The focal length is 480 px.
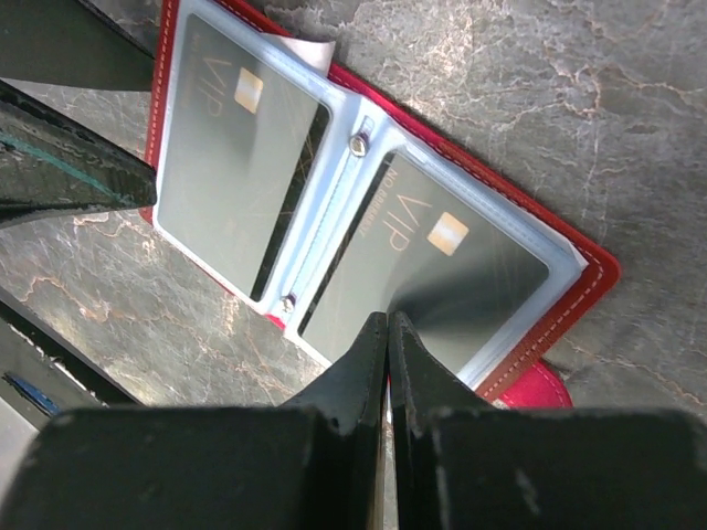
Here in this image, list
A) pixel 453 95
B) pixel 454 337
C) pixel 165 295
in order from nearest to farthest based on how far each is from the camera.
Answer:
pixel 453 95, pixel 454 337, pixel 165 295

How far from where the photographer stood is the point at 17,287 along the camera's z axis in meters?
0.330

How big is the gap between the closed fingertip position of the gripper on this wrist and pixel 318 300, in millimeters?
31

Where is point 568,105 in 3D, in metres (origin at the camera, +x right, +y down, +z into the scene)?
(0.051, -0.038, 0.108)

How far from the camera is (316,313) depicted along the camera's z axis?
0.564ft

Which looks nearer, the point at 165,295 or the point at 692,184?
the point at 692,184

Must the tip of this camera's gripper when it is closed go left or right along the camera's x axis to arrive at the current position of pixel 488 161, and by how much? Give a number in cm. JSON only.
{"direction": "right", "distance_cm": 2.4}

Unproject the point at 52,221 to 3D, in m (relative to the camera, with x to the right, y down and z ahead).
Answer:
(-0.159, -0.023, 0.266)

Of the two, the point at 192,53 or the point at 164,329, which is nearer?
the point at 192,53

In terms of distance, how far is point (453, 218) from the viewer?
0.129m

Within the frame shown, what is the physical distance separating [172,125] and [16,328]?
274mm

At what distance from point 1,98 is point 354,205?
86mm

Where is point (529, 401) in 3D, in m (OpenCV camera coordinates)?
(0.054, 0.042, 0.143)

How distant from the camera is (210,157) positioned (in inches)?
6.64

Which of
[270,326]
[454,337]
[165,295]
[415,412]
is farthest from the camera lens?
[165,295]

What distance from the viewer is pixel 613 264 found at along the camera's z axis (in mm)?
116

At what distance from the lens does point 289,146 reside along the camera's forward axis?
0.148m

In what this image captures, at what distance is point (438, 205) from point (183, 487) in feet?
0.356

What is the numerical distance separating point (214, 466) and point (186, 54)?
0.505ft

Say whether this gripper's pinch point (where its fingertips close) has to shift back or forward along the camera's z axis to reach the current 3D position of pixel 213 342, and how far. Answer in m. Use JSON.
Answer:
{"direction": "forward", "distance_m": 0.083}

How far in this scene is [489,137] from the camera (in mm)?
121

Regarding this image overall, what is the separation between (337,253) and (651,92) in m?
0.096

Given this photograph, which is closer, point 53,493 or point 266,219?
point 53,493

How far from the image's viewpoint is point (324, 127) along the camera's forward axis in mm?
139

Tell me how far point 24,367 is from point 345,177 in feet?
1.168

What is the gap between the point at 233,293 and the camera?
0.195m

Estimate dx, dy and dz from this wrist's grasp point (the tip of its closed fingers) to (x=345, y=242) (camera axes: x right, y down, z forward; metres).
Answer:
(-0.014, -0.025, 0.003)
